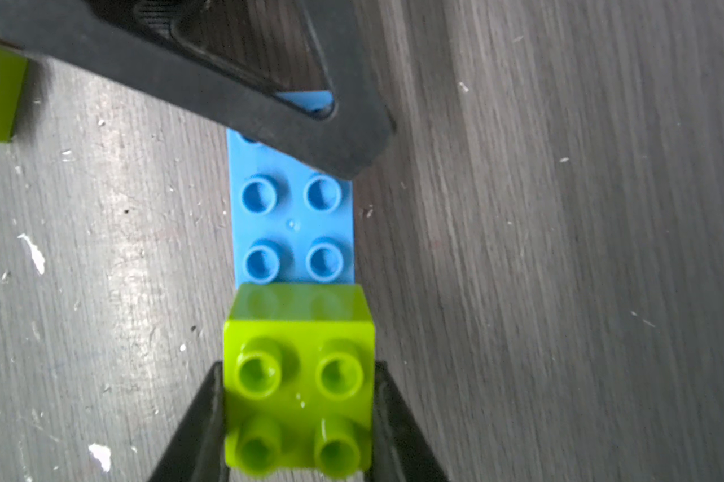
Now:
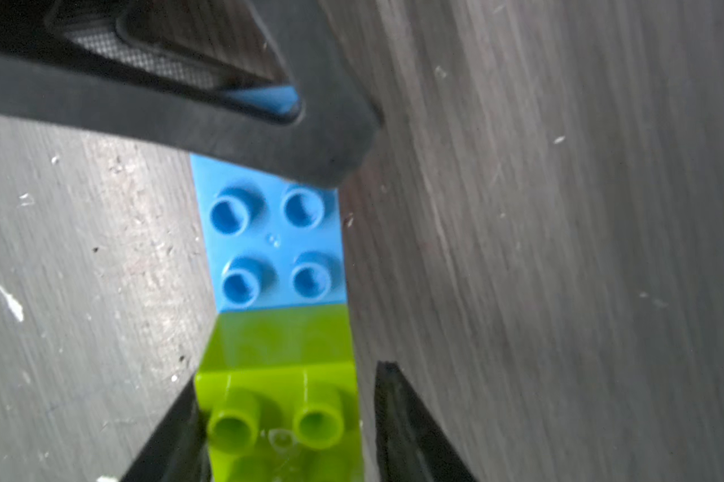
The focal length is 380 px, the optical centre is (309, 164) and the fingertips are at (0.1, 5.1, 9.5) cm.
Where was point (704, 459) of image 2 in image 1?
out of view
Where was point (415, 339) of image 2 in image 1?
[419, 333]
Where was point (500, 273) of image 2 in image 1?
[504, 278]
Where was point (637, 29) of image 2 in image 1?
[636, 71]
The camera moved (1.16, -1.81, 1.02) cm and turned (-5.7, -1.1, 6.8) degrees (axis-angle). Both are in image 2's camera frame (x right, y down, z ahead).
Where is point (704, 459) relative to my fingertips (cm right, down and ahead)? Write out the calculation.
Match in image 1: out of view, so can't triangulate
Depth ≈ 12.4 cm
Right of the camera ≈ 13.0 cm
Down from the camera ≈ 9.0 cm
From the fingertips = (right, down, depth) - fingertips = (13.0, 9.0, 12.4) - (0.1, 5.1, 9.5) = (12.9, 3.9, 2.9) cm
Between the fingers? no
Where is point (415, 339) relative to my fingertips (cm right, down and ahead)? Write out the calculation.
Match in image 1: (419, 333)
Lens distortion: small
Corrected for the turn = (419, 333) rotated by (5.7, 1.1, -6.8) degrees = (439, 276)
Shift in y = 276 - 339 = -63 px
Pixels from centre = 276 - 164 = 112 px
Depth = (focal length * move down - pixels from centre * move ahead) / shift = (380 * (-1.81) - 112 * 1.02) / (-63) = (-687.8 - 114.24) / (-63) = -802.04 / (-63) = 12.7 cm
Right of the camera ≈ 3.5 cm
Down from the camera ≈ 5.5 cm
From the fingertips = (right, down, depth) - fingertips = (3.5, 5.5, 12.7) - (0.1, 5.1, 9.5) = (3.4, 0.4, 3.2) cm
Between the fingers? no
